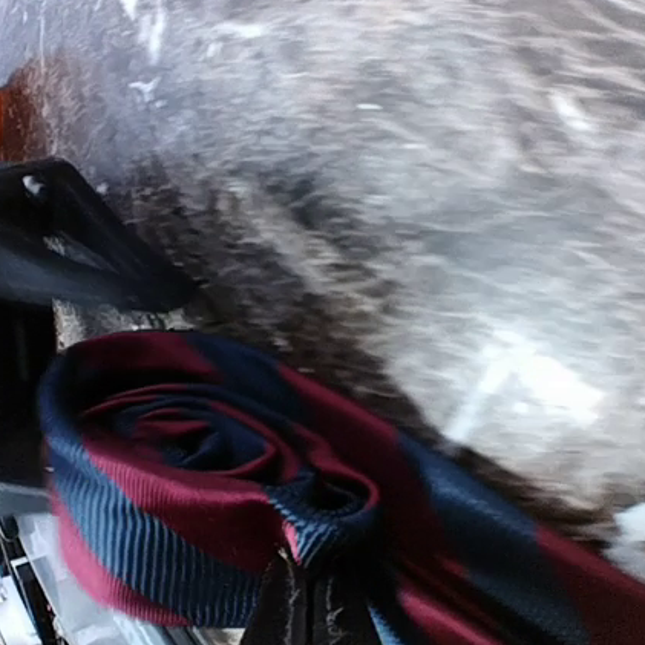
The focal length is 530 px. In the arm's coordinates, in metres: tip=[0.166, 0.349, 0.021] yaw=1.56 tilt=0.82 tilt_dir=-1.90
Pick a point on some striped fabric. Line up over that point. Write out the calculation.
Striped fabric: pixel (201, 457)
Where the gripper would land: (356, 544)
Gap right in the picture ≈ -0.017 m
Gap up in the picture ≈ 0.024 m
Picture right, in the arm's axes = (cos(yaw), sin(yaw)) = (cos(1.56), sin(1.56)) = (0.011, 1.000)
Picture up, in the arm's axes = (-sin(yaw), cos(yaw)) = (-1.000, 0.011)
Move = gap right * picture right + gap up * picture up = -0.017 * (0.011, 1.000) + 0.024 * (-1.000, 0.011) = (-0.024, -0.017) m
Goal = tip + move = (0.166, 0.349) + (-0.024, -0.017) = (0.142, 0.332) m
Length of the move = sqrt((-0.024)^2 + (-0.017)^2) = 0.029 m
Lined up to begin with (within 0.02 m)? 0.029 >= 0.02, so no
